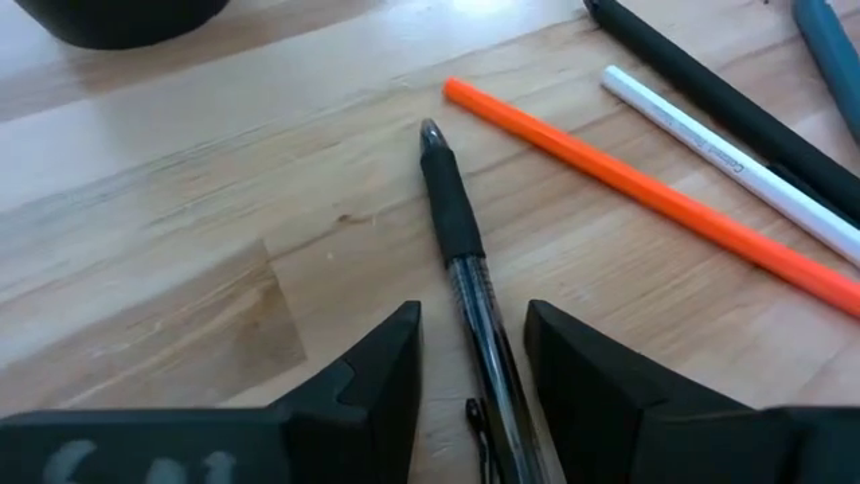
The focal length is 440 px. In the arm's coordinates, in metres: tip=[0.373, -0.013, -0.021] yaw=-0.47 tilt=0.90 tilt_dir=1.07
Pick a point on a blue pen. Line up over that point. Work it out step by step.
Blue pen: at (833, 55)
Going straight down, the gripper lands at: (474, 322)
Error right in the image ≈ 0.128 m
Error up in the image ≈ 0.094 m
Image right, in the arm's axes = (cos(yaw), sin(yaw)) = (cos(-0.47), sin(-0.47)) = (0.892, -0.453)
Image up, in the arm's axes = (-sin(yaw), cos(yaw)) = (0.453, 0.892)
Move = error right × image right + error up × image up = 0.128 × (0.892, -0.453) + 0.094 × (0.453, 0.892) = (0.157, 0.026) m
Goal = tip + move = (0.373, -0.013) + (0.157, 0.026) = (0.530, 0.013) m
Distance to move = √(0.157² + 0.026²) = 0.159 m
Lined up to begin with (within 0.02 m)? 0.159 ≥ 0.02, so no
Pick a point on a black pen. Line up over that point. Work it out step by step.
Black pen: at (457, 241)
Going straight down, the gripper lands at: (474, 322)
Error right in the image ≈ -0.005 m
Error up in the image ≈ 0.018 m
Image right, in the arm's axes = (cos(yaw), sin(yaw)) = (cos(-0.47), sin(-0.47)) = (0.892, -0.453)
Image up, in the arm's axes = (-sin(yaw), cos(yaw)) = (0.453, 0.892)
Move = error right × image right + error up × image up = -0.005 × (0.892, -0.453) + 0.018 × (0.453, 0.892) = (0.004, 0.018) m
Goal = tip + move = (0.373, -0.013) + (0.004, 0.018) = (0.377, 0.005) m
Distance to move = √(0.004² + 0.018²) = 0.018 m
Lined up to begin with (within 0.02 m)? 0.018 < 0.02, so yes
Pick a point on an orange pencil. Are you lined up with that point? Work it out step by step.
Orange pencil: at (645, 195)
Going straight down, the gripper lands at: (474, 322)
Error right in the image ≈ 0.049 m
Error up in the image ≈ 0.035 m
Image right, in the arm's axes = (cos(yaw), sin(yaw)) = (cos(-0.47), sin(-0.47)) = (0.892, -0.453)
Image up, in the arm's axes = (-sin(yaw), cos(yaw)) = (0.453, 0.892)
Move = error right × image right + error up × image up = 0.049 × (0.892, -0.453) + 0.035 × (0.453, 0.892) = (0.060, 0.009) m
Goal = tip + move = (0.373, -0.013) + (0.060, 0.009) = (0.433, -0.004) m
Distance to move = √(0.060² + 0.009²) = 0.061 m
Lined up (within 0.02 m)? 0.061 ≥ 0.02, so no
